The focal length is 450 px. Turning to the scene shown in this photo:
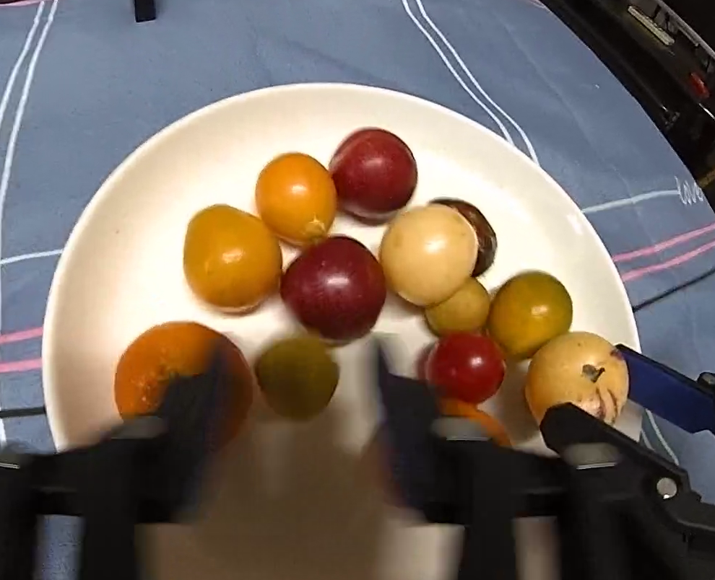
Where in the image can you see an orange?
(159,372)

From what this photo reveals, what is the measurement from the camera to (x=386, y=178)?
0.602 feet

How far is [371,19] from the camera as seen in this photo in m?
0.295

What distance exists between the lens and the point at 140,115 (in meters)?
0.216

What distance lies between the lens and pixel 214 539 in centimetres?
13.1

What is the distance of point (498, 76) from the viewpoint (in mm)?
297

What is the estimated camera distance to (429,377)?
0.167m

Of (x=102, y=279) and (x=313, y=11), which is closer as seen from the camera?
(x=102, y=279)

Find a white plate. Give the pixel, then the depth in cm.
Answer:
(123, 235), 15.8 cm

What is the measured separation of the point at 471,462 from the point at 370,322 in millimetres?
96

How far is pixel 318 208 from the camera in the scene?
175 millimetres

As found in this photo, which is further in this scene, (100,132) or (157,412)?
(100,132)

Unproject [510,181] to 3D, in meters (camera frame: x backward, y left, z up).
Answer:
(-0.227, -0.085, 0.056)

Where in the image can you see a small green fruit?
[297,377]

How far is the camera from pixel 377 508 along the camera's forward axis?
6.18 inches

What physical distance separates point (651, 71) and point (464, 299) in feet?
3.224

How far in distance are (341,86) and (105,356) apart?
17.1cm

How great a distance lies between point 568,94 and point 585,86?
0.141 feet

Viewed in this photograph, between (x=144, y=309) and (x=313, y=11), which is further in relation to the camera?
(x=313, y=11)

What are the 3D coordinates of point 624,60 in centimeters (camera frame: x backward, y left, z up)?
(-77.1, -62.8, 48.0)
